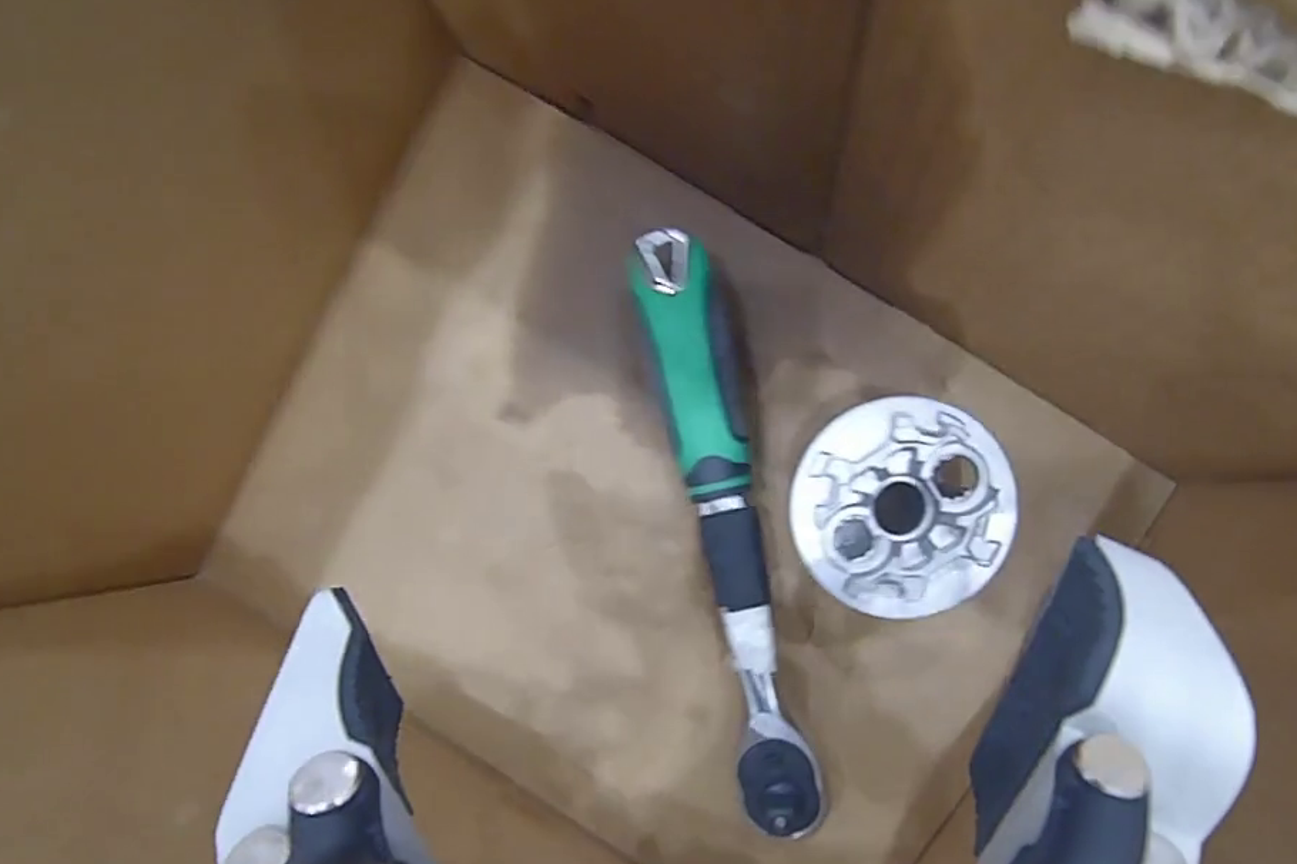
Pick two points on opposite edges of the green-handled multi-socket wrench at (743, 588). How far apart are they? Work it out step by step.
Physical size ≈ 19.7 cm
Opposite edges: (666, 230), (797, 835)
Size in the image = sqrt((797 - 666)^2 + (835 - 230)^2) = 619 px
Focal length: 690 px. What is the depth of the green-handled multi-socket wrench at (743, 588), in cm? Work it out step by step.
Distance from the camera = focal length * physical size / size in the image = 690 * 19.7 / 619 = 22.0 cm
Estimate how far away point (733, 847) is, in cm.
24.8
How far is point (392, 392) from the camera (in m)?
0.249
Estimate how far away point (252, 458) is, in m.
0.254
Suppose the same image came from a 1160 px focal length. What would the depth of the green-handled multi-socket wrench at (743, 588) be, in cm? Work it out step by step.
Distance from the camera = focal length * physical size / size in the image = 1160 * 19.7 / 619 = 36.9 cm
